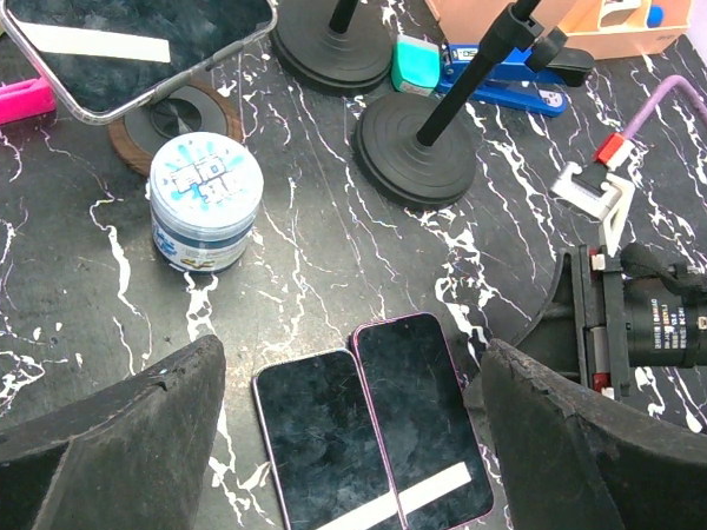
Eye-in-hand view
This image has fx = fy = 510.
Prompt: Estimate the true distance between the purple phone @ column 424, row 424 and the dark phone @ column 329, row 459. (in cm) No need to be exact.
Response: about 7 centimeters

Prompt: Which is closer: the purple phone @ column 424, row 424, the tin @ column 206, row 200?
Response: the tin

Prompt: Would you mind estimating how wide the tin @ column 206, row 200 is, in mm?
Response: about 61 millimeters

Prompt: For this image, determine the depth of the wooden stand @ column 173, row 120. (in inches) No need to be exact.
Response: about 14 inches

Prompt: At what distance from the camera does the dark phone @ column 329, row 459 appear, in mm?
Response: about 322 millimeters

